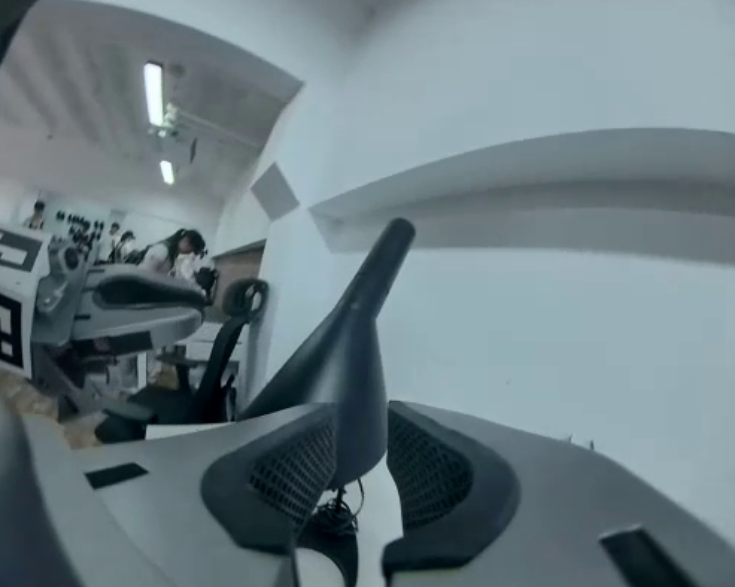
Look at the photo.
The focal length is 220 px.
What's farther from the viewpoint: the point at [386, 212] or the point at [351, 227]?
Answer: the point at [351, 227]
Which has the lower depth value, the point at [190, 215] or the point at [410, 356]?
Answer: the point at [410, 356]
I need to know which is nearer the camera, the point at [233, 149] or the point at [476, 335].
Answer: the point at [476, 335]
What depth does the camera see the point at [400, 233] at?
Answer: 0.282 metres
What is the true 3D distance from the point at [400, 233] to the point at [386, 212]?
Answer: 0.539 metres
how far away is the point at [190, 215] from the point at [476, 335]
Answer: 7.057 metres
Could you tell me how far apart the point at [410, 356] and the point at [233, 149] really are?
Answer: 3.687 metres
